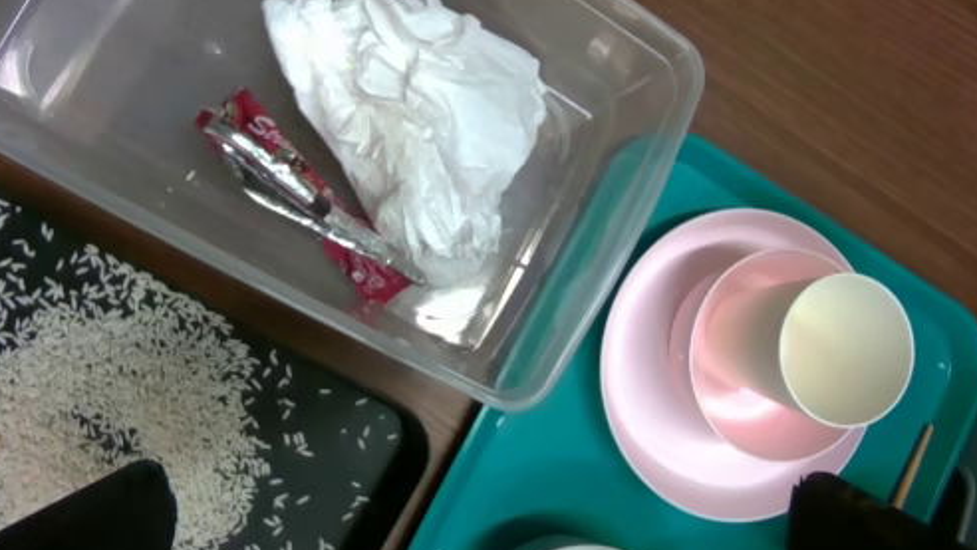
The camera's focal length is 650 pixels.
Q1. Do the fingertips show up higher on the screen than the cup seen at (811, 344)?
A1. No

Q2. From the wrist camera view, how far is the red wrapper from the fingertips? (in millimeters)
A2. About 256 millimeters

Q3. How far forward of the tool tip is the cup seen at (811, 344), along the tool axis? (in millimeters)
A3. About 206 millimeters

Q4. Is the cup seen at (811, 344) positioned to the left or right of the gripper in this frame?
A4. Right

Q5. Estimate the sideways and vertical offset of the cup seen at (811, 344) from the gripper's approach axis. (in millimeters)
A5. 165 millimeters to the right, 105 millimeters down

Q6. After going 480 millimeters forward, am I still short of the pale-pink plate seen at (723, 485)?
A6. No

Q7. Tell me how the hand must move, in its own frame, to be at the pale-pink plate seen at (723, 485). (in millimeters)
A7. 146 millimeters to the right, 220 millimeters down, 226 millimeters forward

